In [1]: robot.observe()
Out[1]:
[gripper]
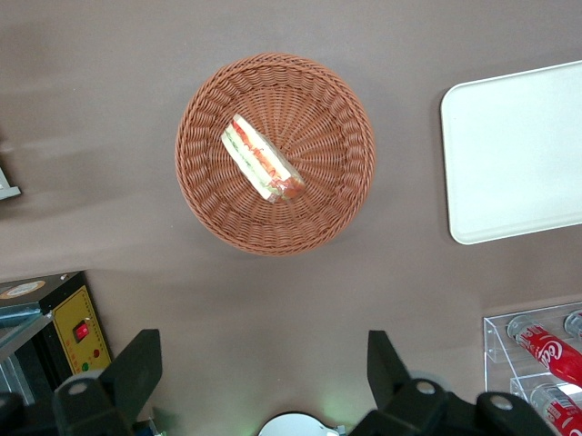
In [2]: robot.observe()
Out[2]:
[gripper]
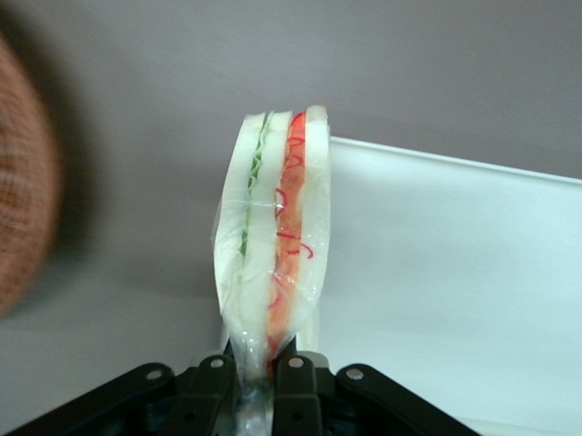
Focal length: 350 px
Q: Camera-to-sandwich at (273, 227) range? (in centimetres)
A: The distance between the camera and the sandwich at (273, 227) comes out to 14.3 cm.
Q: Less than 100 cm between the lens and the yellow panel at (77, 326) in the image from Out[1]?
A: yep
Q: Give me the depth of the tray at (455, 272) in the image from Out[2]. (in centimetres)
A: In camera coordinates, the tray at (455, 272) in the image from Out[2] has a depth of 30.1 cm.
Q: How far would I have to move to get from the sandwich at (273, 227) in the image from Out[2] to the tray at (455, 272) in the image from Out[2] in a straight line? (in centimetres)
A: The distance of the sandwich at (273, 227) in the image from Out[2] from the tray at (455, 272) in the image from Out[2] is about 21.9 cm.
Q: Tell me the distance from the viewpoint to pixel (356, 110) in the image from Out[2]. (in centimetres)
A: The photo places pixel (356, 110) in the image from Out[2] at a depth of 26.7 cm.
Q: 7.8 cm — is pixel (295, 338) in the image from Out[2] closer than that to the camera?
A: nope
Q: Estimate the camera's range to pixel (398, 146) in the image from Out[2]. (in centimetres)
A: The camera is separated from pixel (398, 146) in the image from Out[2] by 27.4 cm.
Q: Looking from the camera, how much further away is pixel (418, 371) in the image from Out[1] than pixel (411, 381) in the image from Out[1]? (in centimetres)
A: From the viewpoint, pixel (418, 371) in the image from Out[1] is farther than pixel (411, 381) in the image from Out[1] by approximately 57.3 cm.
